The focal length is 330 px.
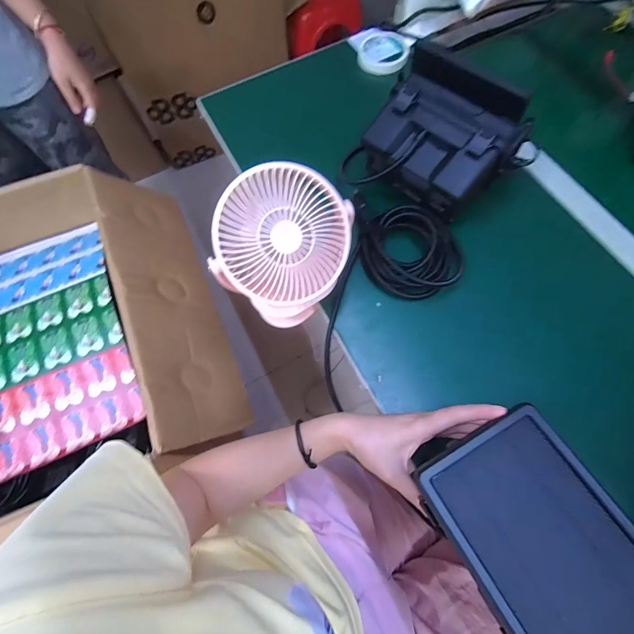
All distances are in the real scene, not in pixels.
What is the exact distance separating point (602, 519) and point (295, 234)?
14.06 inches

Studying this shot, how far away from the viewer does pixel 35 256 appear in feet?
2.756

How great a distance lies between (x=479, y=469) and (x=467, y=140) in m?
0.372

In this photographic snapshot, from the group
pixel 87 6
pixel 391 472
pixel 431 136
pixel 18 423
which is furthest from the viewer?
pixel 87 6

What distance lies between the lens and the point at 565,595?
22.7 centimetres

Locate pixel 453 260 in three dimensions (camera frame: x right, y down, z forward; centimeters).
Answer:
(18.9, -7.8, 45.6)

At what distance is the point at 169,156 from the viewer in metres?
1.390

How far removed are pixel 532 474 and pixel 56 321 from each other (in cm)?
89.2

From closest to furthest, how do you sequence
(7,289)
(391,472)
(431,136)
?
1. (391,472)
2. (431,136)
3. (7,289)

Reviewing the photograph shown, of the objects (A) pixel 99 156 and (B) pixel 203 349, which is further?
(A) pixel 99 156

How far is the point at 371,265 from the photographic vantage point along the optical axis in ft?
1.498

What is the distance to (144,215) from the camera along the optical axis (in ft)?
2.603

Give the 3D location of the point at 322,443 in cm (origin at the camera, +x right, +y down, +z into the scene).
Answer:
(0.6, 13.5, 35.1)

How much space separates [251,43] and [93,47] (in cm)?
48.7

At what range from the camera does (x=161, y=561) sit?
6.86 inches

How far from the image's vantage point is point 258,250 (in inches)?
14.02

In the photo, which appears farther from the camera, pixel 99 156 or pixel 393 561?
pixel 99 156

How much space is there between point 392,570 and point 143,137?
1.585 meters

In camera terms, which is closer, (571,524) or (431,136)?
(571,524)

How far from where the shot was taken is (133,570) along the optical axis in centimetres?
15.9

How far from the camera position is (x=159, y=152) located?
1382 mm

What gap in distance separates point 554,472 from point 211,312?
70.2 cm

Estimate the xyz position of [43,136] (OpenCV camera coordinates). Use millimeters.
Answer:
(-633, -418, 771)
